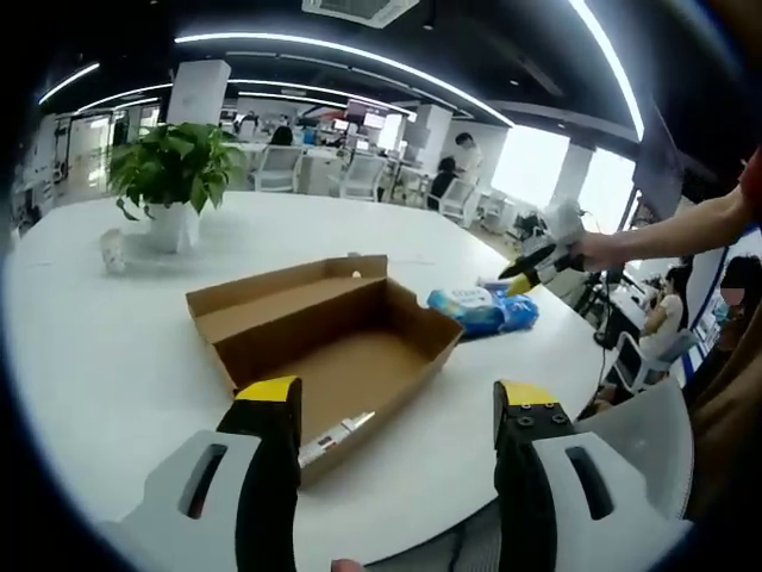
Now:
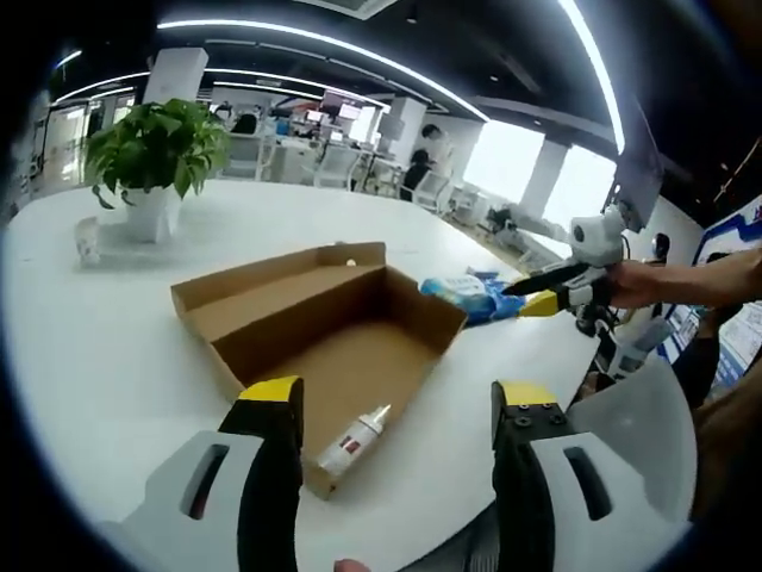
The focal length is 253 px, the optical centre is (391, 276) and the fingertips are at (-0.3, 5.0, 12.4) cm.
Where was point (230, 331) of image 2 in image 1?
[231, 336]
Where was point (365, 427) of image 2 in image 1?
[345, 430]
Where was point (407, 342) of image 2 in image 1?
[404, 351]
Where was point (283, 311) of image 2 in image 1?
[284, 318]
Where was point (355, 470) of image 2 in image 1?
[336, 467]
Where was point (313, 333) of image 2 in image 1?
[314, 339]
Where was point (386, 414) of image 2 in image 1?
[370, 419]
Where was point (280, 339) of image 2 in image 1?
[280, 344]
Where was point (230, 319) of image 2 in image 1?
[234, 326]
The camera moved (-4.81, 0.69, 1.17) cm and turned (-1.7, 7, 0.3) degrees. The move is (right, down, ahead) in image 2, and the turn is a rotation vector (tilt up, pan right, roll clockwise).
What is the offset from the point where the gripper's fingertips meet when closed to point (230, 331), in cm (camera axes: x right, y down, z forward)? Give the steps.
Match in image 1: (231, 336)
Lens distortion: too large to triangulate
Depth ~ 18.9 cm
Right of the camera ~ -14.4 cm
Down from the camera ~ 4.9 cm
From the fingertips = (right, down, depth) - fingertips = (-14.4, 4.9, 18.9) - (-0.3, 5.0, 12.4) = (-14.1, -0.1, 6.5) cm
Is that point where the fingertips would close? no
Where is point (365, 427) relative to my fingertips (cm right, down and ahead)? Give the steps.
Match in image 1: (345, 430)
Lens distortion: significant, but it mostly cancels in the depth
With the camera's turn undone = (345, 430) rotated by (1.7, -7, -0.3) degrees = (314, 425)
Parallax in x = 314 - 365 = -51 px
Pixels from centre = 314 - 391 = -77 px
Depth = (focal length * move right - pixels from centre * move ahead) / parallax = (253 * (-4.81) - (-77) * 1.17) / (-51) = (-1216.93 - (-90.09)) / (-51) = -1126.84 / (-51) = 22.1 cm
Right of the camera ~ -2.7 cm
Down from the camera ~ 15.1 cm
From the fingertips = (right, down, depth) - fingertips = (-2.7, 15.1, 22.1) - (-0.3, 5.0, 12.4) = (-2.4, 10.1, 9.7) cm
Is that point where the fingertips would close? no
